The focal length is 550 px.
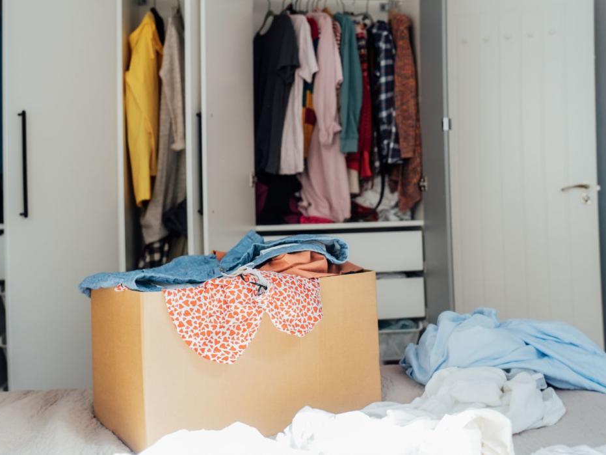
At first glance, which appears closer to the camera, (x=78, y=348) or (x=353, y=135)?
(x=78, y=348)

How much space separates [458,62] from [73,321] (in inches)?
78.0

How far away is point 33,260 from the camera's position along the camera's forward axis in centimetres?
207

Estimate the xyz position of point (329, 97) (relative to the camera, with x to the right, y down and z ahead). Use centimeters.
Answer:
(13, -63, 265)

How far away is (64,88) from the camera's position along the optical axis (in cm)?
214

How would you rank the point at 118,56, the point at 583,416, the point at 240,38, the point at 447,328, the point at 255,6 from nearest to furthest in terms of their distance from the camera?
the point at 583,416 < the point at 447,328 < the point at 118,56 < the point at 240,38 < the point at 255,6

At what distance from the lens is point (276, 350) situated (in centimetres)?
104

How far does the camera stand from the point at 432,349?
48.3 inches

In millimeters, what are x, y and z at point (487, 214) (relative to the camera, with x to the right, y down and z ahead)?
(844, -60, 2499)

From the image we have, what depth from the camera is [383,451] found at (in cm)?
72

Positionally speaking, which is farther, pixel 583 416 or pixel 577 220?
pixel 577 220

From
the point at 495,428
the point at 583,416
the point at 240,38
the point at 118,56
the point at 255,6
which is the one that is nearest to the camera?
the point at 495,428

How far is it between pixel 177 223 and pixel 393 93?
1252mm

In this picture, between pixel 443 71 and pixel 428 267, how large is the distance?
34.7 inches

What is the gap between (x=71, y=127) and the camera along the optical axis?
215cm

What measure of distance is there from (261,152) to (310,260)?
5.12 ft

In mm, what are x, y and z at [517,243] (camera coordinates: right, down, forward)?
(980, 71, 2482)

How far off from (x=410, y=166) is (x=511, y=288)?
2.42ft

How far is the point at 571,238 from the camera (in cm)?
245

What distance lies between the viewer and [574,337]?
1.23m

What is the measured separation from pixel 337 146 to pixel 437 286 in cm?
84

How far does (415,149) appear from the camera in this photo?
103 inches

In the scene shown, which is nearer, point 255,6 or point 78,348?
point 78,348
